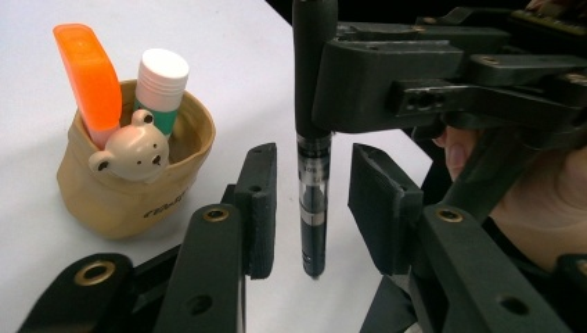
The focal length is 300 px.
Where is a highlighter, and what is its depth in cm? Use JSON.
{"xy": [90, 82], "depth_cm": 11.8}
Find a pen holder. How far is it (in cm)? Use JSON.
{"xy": [130, 186], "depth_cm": 15.6}
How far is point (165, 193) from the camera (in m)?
0.179
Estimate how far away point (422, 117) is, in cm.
8.9
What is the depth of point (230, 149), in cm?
29.4
